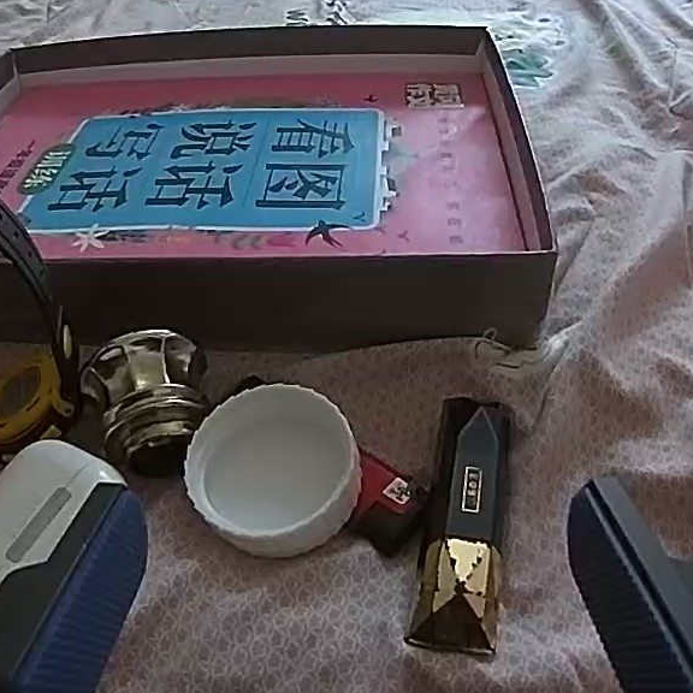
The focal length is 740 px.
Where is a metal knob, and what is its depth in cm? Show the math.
Pixel: (144, 386)
Endpoints: (128, 333), (177, 470)
Apparent span = sqrt((177 - 128)^2 + (470 - 333)^2) = 145 px
Physical span: about 4.5 cm
Depth = focal length * physical span / apparent span = 740 * 4.5 / 145 = 23.0 cm
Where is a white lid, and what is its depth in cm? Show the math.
Pixel: (271, 467)
Endpoints: (203, 522), (347, 421)
Apparent span = sqrt((347 - 203)^2 + (522 - 421)^2) = 176 px
Physical span: about 5.1 cm
Depth = focal length * physical span / apparent span = 740 * 5.1 / 176 = 21.4 cm
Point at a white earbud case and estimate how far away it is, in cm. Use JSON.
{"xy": [28, 507], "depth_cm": 19.1}
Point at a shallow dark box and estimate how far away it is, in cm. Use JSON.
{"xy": [190, 296], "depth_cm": 24.8}
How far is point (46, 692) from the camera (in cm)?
7.2
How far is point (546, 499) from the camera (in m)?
0.213
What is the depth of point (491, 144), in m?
0.356
